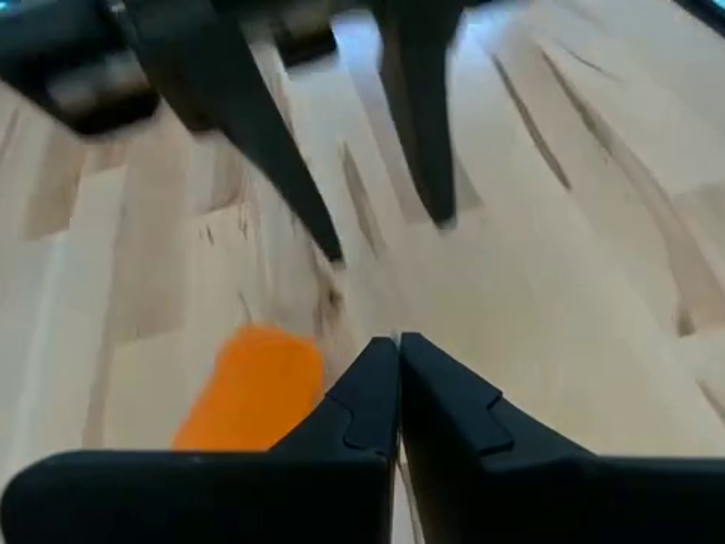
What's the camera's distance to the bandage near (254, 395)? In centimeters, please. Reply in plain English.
Roughly 20.7 centimetres.
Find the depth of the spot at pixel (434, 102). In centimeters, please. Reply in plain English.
The camera is 16.5 centimetres from the spot at pixel (434, 102).
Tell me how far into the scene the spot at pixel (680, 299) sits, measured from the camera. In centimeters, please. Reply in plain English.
Close to 22.3 centimetres.
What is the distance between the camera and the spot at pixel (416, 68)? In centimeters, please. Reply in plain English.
16.2 centimetres from the camera.
